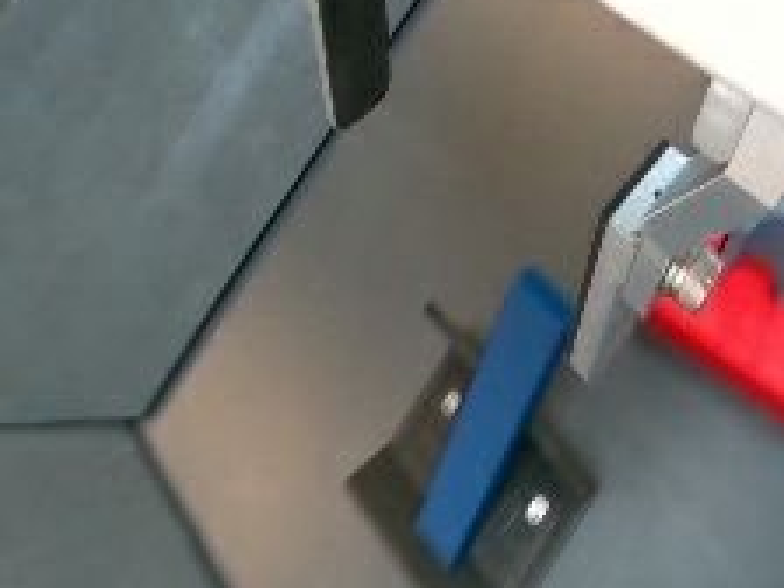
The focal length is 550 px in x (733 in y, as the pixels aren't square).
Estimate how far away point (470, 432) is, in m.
0.302
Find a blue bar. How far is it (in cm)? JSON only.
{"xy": [530, 334], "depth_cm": 26.6}
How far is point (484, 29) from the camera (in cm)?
41.9
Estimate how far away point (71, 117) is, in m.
0.390
